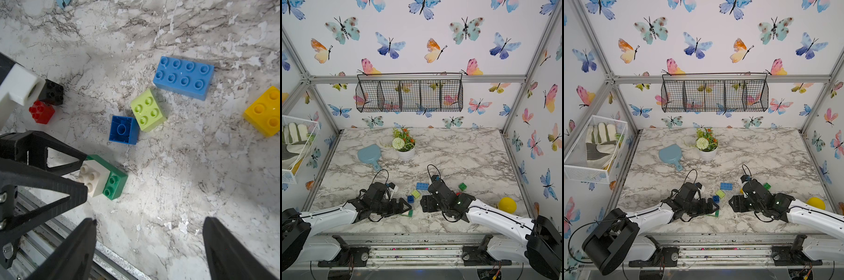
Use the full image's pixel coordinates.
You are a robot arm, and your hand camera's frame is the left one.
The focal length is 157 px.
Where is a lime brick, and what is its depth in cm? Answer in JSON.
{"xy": [148, 110], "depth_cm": 19.3}
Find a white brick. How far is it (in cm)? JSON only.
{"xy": [93, 178], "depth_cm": 19.4}
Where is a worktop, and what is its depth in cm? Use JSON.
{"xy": [236, 181], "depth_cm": 16.7}
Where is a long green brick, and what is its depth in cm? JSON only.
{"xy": [117, 184], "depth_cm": 20.2}
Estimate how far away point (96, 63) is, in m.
0.259
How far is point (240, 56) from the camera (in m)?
0.175
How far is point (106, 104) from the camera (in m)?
0.244
